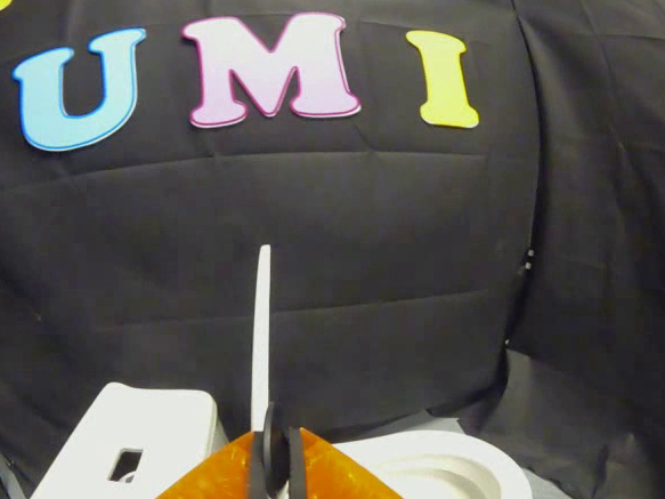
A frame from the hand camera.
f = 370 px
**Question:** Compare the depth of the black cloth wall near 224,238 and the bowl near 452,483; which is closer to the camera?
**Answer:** Going with the bowl.

